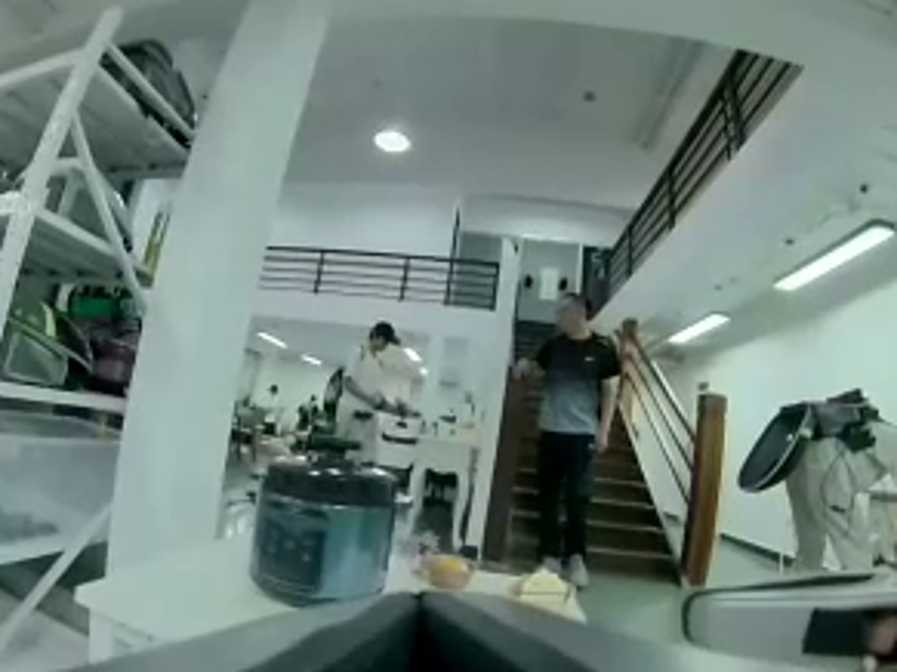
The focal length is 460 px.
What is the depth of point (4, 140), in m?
1.303
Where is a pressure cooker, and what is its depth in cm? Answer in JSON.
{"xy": [325, 531], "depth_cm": 69.5}
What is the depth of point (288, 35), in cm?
138.0
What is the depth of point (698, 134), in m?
3.476
